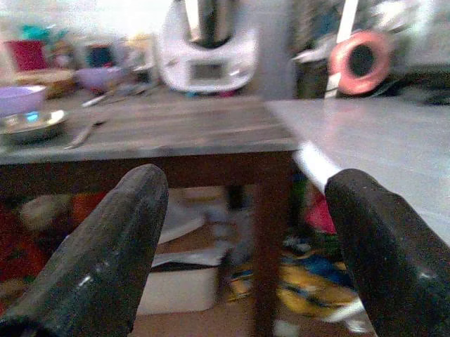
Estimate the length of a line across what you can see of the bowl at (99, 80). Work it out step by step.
Real size ≈ 11.8 cm
Edges: (79, 81), (120, 79)
Size in the image = √((120 − 79)² + (81 − 79)²) = 41 px
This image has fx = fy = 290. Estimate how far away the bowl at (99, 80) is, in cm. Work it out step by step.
Depth = focal length × real size / size in the image = 290 × 11.8 / 41 = 83.5 cm
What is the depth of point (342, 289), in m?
0.818
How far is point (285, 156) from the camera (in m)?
0.468
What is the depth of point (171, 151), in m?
0.446
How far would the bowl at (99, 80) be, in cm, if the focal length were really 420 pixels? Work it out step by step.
Depth = focal length × real size / size in the image = 420 × 11.8 / 41 = 120.9 cm
